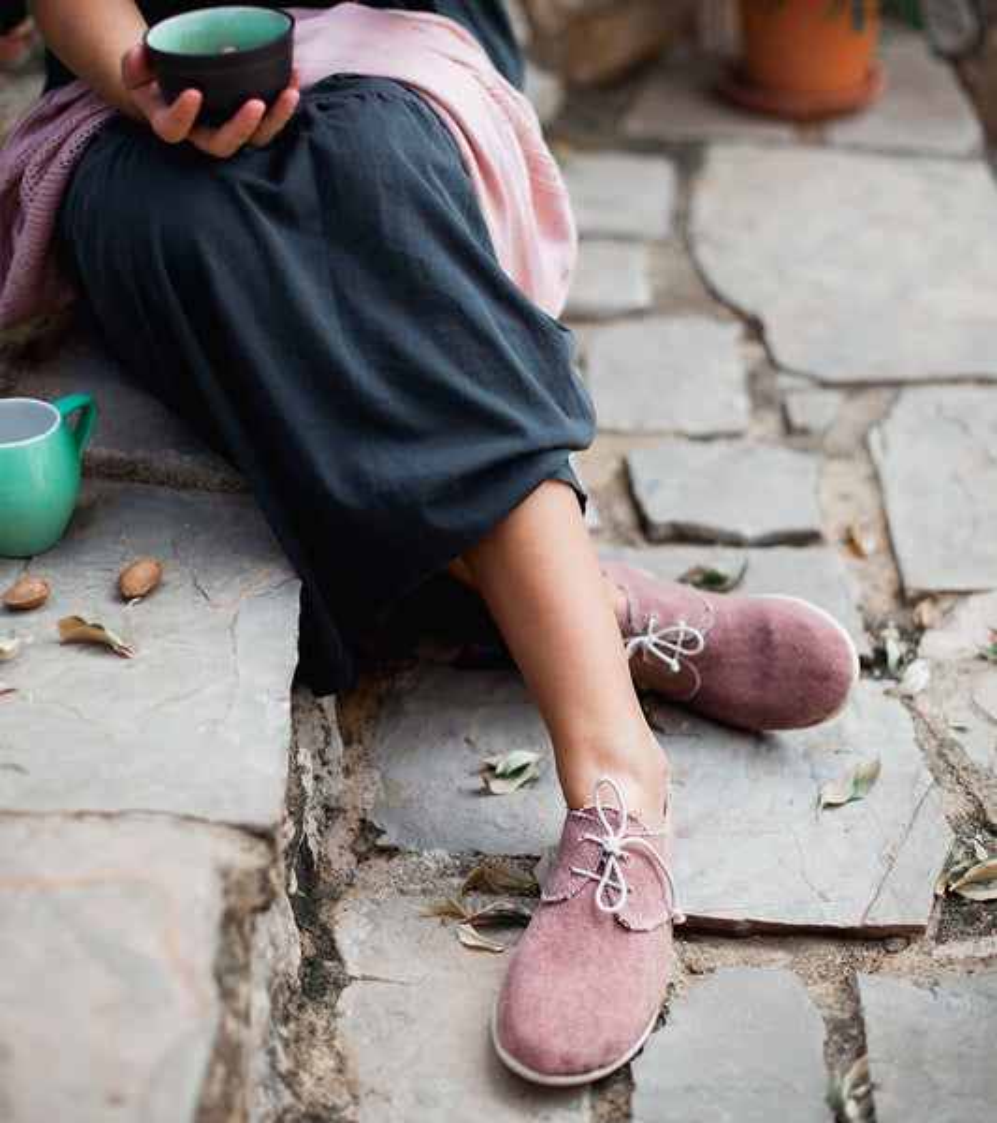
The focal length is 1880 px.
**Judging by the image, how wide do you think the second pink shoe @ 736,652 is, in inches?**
I'd say 3.6 inches.

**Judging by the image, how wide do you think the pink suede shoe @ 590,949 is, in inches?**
I'd say 3.5 inches.

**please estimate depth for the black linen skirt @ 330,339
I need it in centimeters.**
Close to 118.7 centimeters.

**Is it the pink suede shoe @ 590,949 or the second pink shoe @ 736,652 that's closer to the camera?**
The pink suede shoe, by the look of it.

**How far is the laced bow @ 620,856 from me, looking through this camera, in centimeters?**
It's 117.5 centimeters away.

